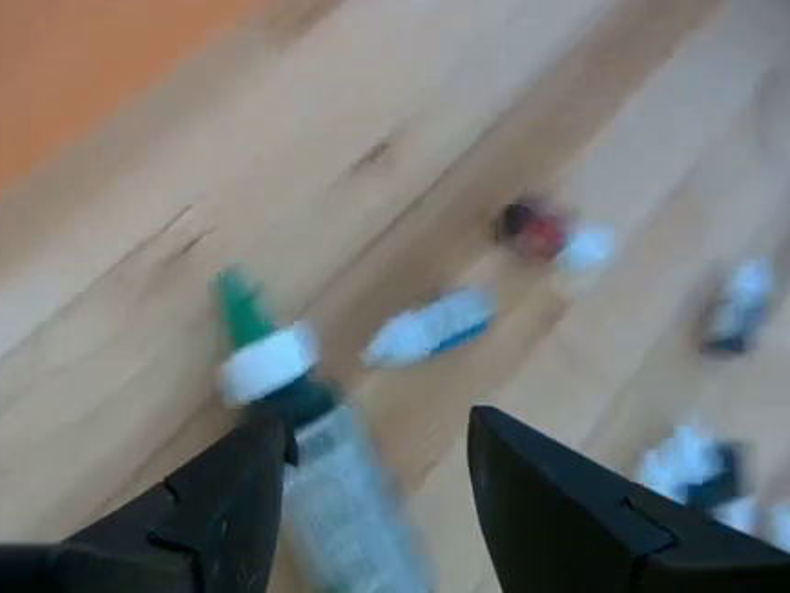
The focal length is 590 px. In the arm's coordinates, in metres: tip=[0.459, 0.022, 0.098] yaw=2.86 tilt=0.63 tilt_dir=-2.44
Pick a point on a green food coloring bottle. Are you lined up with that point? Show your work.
Green food coloring bottle: at (342, 511)
Where the gripper would land, going straight down: (250, 435)
Error right in the image ≈ 0.020 m
Error up in the image ≈ -0.021 m
Image right, in the arm's axes = (cos(yaw), sin(yaw)) = (cos(2.86), sin(2.86)) = (-0.961, 0.278)
Image up, in the arm's axes = (-sin(yaw), cos(yaw)) = (-0.278, -0.961)
Move = error right × image right + error up × image up = 0.020 × (-0.961, 0.278) + (-0.021) × (-0.278, -0.961) = (-0.013, 0.026) m
Goal = tip + move = (0.459, 0.022) + (-0.013, 0.026) = (0.446, 0.048) m
Distance to move = √((-0.013)² + 0.026²) = 0.029 m
Lined up (within 0.02 m)? 0.029 ≥ 0.02, so no
